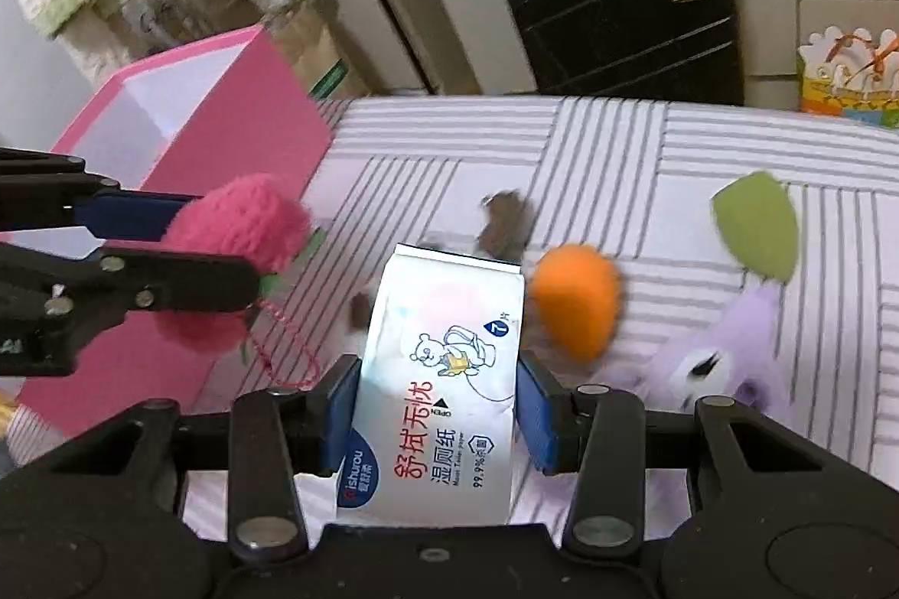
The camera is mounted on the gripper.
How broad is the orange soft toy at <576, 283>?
Close to 4.2 cm.
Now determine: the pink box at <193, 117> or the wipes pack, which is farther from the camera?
Looks like the pink box.
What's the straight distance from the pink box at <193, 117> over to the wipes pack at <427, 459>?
Close to 25.5 cm.
